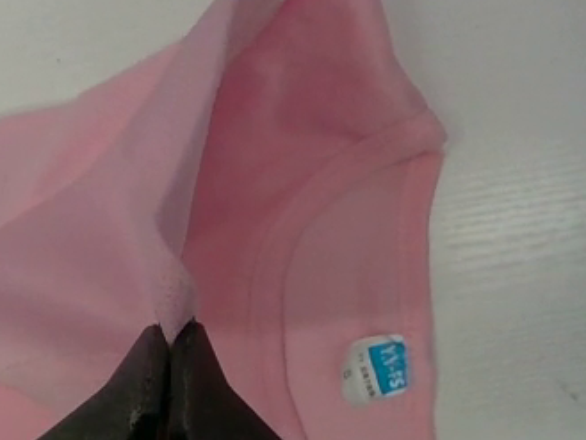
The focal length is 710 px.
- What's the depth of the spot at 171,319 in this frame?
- ~5.7 inches.
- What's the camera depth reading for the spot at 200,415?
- ~3.6 inches.
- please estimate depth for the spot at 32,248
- ~11.0 inches.
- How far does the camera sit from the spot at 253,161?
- ~10.8 inches.
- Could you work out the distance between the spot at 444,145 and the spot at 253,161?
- ~2.9 inches.
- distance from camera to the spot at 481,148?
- ~11.0 inches.
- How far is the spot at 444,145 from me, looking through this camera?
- ~11.1 inches.
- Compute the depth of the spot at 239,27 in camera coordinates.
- ~10.2 inches.
